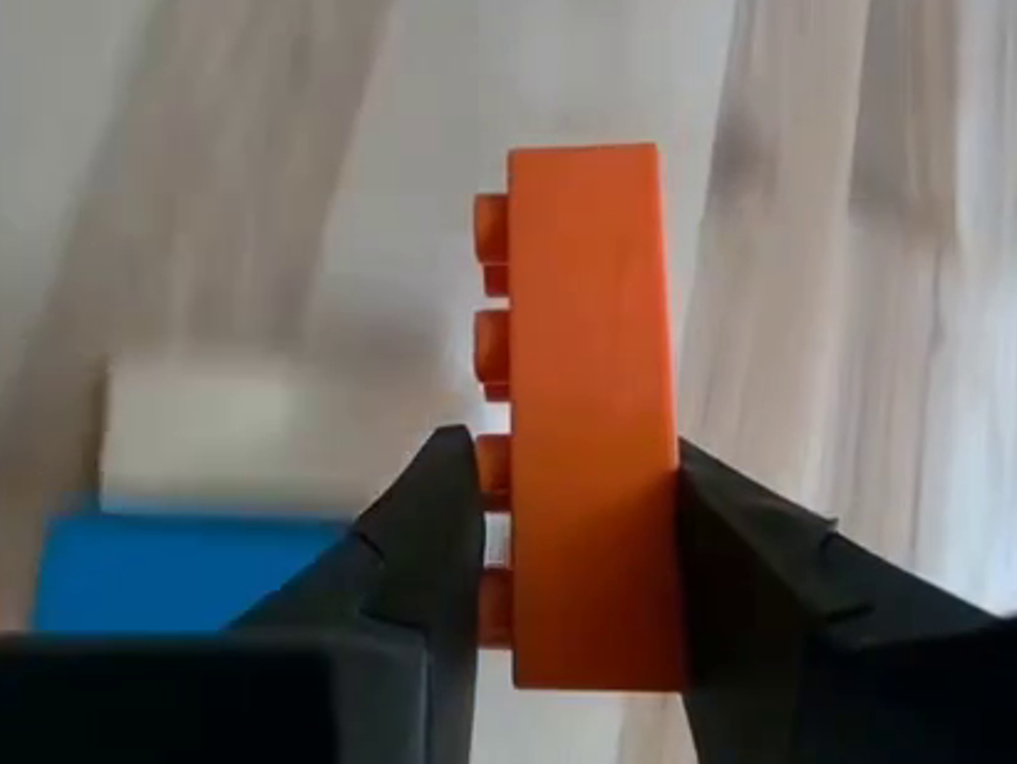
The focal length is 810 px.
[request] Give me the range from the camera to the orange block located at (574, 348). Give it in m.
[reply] Approximately 0.094 metres.
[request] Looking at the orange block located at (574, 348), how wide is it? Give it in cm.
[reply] roughly 1.8 centimetres
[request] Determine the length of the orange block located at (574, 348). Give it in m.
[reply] I'd guess 0.063 metres.
